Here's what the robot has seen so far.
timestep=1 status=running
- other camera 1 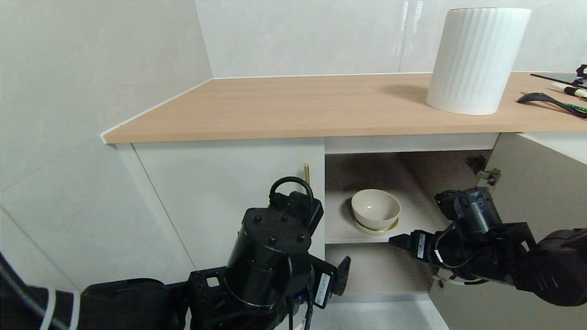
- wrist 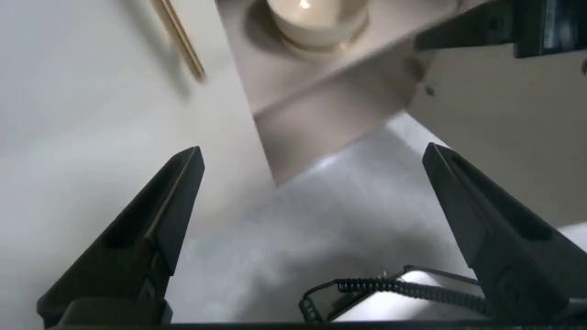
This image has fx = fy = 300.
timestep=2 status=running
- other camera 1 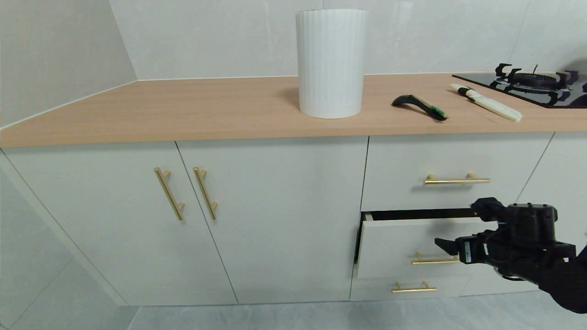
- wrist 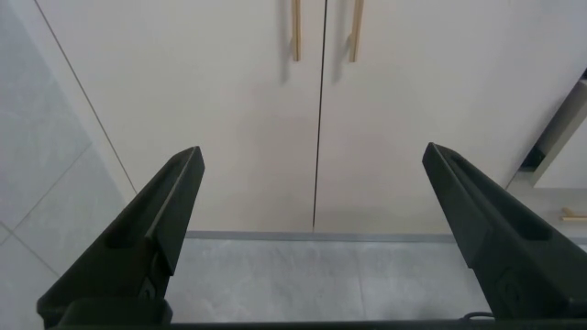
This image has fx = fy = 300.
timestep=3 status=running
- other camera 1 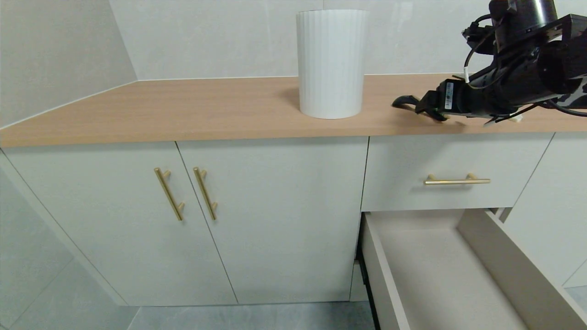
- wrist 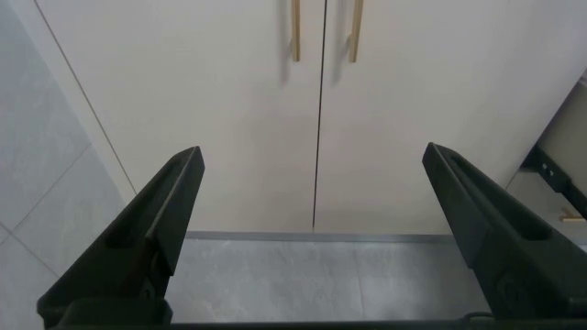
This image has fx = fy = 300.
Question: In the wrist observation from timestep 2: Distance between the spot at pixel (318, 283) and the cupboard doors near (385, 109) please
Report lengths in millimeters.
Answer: 468 mm

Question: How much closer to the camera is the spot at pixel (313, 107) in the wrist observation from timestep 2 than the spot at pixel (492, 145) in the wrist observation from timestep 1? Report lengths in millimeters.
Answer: 106 mm

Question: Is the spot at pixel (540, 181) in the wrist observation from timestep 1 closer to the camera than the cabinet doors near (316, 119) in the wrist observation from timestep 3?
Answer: No

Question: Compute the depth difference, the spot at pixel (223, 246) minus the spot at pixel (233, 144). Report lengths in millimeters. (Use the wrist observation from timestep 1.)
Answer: 359 mm

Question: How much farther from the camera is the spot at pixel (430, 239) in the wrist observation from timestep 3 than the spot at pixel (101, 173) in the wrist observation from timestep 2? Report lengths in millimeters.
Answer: 201 mm

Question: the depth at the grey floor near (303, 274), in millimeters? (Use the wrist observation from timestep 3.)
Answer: 770 mm

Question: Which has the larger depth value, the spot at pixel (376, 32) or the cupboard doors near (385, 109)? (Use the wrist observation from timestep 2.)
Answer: The cupboard doors near (385, 109)

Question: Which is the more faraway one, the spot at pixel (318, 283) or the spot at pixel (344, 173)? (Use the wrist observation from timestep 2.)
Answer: The spot at pixel (318, 283)

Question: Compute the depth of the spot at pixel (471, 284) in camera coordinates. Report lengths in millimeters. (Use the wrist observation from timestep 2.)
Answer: 736 mm

